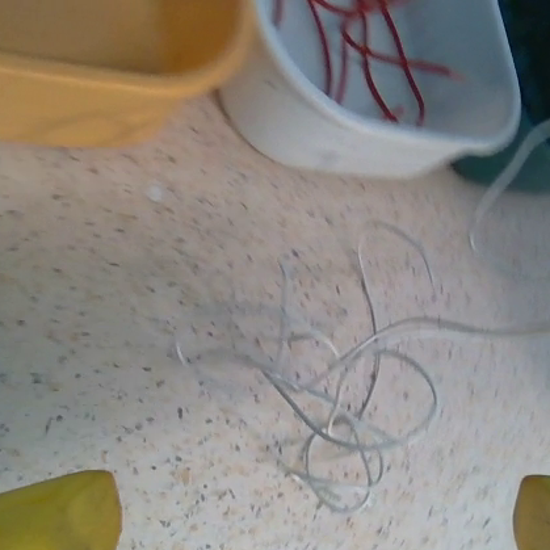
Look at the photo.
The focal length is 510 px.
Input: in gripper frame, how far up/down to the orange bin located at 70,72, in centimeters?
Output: Up: 6.9 cm.
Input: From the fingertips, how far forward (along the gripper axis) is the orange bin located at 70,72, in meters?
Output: Around 0.090 m.
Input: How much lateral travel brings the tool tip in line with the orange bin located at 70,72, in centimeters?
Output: Left: 7.0 cm.
